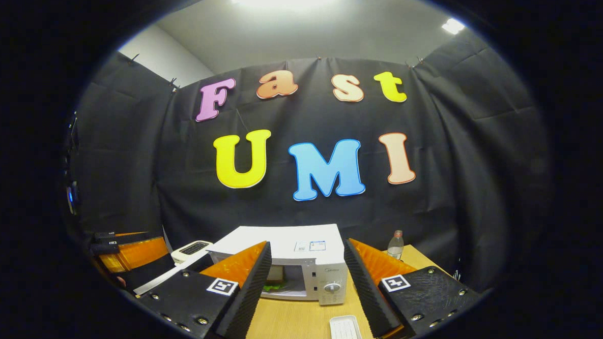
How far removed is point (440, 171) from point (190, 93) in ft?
5.252

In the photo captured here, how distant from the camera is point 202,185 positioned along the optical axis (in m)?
0.727

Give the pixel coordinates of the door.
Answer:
(163,279)

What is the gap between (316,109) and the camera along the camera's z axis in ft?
2.510

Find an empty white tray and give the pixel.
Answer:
[346,331]

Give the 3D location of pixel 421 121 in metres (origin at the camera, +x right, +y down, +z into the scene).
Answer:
(0.691, -0.324, 0.719)

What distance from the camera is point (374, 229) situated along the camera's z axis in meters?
0.693

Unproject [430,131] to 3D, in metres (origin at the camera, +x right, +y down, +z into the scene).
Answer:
(0.736, -0.254, 0.694)

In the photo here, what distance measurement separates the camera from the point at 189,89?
0.770 meters

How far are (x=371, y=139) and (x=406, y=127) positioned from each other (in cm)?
24.9

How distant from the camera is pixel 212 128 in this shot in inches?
29.88

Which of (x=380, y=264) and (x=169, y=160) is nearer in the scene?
(x=380, y=264)

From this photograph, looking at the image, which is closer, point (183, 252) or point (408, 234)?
point (183, 252)

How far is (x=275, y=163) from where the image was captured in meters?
0.747

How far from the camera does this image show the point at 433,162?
67.3 cm

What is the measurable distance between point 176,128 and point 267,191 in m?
0.734

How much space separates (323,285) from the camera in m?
0.306

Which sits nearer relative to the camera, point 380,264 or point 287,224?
point 380,264

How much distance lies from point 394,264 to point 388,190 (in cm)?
73.4
